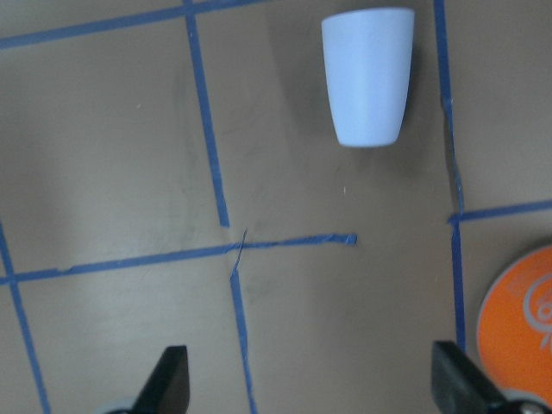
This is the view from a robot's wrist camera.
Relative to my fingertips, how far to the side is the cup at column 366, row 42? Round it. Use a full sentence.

Measured sideways from the fingers, the position of the cup is 6 cm right.

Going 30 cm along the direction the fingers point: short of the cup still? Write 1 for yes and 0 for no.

0

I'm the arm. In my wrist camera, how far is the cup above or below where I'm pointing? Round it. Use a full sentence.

The up/down offset of the cup from the tool axis, in the gripper's frame, is 17 cm up.

